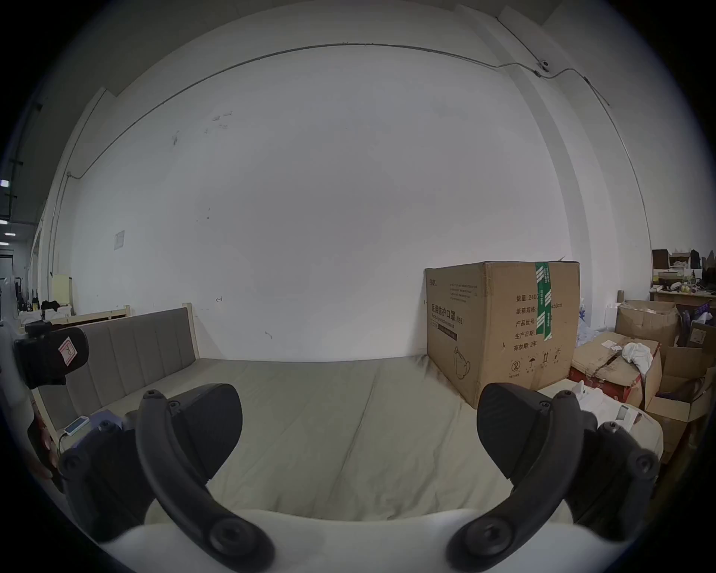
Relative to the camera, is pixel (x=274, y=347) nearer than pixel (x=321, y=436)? nope
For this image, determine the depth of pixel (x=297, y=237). 1.156 m from the camera.
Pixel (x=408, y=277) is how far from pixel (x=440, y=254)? About 0.242 m.
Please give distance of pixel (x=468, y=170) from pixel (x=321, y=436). About 1.601 m, straight-line.
